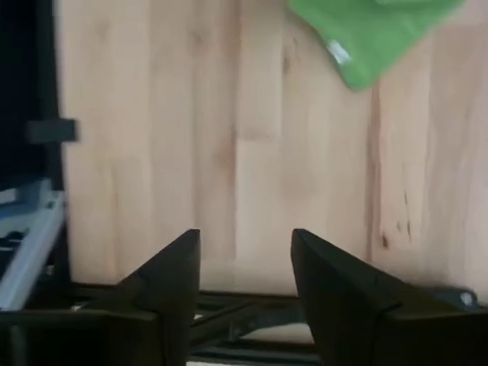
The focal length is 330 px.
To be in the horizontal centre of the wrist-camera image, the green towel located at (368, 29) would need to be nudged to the left.
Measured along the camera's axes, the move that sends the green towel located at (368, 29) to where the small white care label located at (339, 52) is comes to 2.6 centimetres to the left, 1.9 centimetres down and 0.7 centimetres forward.
